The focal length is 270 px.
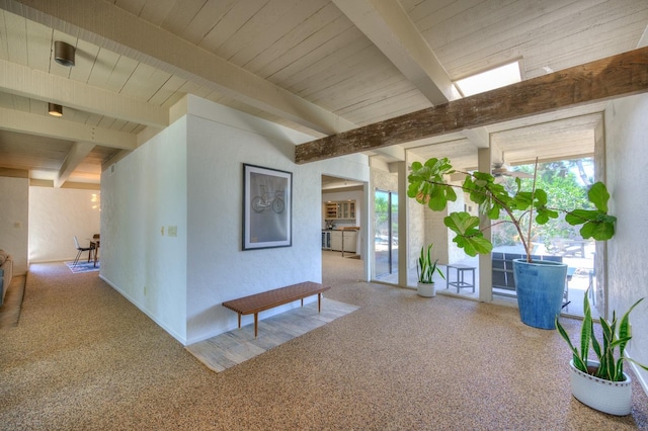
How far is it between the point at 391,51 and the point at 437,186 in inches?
69.4

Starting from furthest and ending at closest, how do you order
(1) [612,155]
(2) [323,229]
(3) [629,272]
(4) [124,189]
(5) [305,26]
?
(2) [323,229]
(4) [124,189]
(1) [612,155]
(3) [629,272]
(5) [305,26]

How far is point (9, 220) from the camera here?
6191mm

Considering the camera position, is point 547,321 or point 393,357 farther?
point 547,321

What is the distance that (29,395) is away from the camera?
1.96 metres

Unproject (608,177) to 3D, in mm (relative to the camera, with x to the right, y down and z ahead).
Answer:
(3247, -434, 3088)

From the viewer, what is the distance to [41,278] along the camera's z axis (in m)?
5.69

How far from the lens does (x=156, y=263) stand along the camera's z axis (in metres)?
3.32

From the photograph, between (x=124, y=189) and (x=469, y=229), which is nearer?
(x=469, y=229)

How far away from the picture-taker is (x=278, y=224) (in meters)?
3.62

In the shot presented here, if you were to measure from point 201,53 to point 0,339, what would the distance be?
3.64 meters

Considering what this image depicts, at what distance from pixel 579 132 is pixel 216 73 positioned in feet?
16.1

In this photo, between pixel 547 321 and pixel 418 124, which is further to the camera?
pixel 547 321

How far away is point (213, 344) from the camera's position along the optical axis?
2752 millimetres

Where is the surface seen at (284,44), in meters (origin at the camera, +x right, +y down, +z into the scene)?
(-0.29, -1.24, 1.95)

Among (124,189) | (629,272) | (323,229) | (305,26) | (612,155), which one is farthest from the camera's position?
(323,229)

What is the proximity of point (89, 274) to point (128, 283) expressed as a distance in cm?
294

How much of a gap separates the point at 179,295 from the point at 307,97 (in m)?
2.49

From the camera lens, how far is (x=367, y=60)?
7.13 ft

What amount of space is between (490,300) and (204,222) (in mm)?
4193

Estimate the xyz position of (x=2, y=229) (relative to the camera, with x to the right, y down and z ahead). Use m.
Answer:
(-7.28, 0.31, 6.12)

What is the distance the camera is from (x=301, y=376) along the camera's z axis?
218 centimetres

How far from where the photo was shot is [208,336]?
2889 mm
